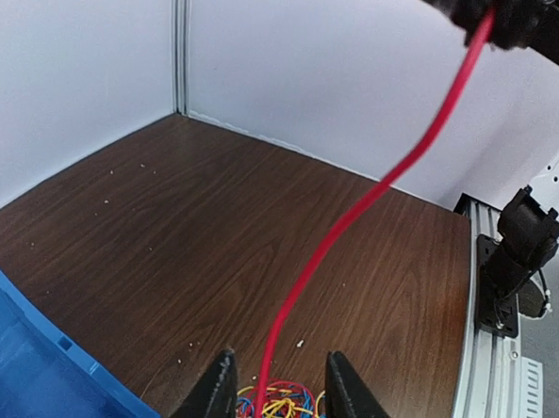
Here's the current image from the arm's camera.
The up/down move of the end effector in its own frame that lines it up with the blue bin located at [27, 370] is 16.5 cm down.
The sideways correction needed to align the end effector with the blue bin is 26.0 cm left.
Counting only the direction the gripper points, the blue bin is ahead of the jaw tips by 6.8 cm.
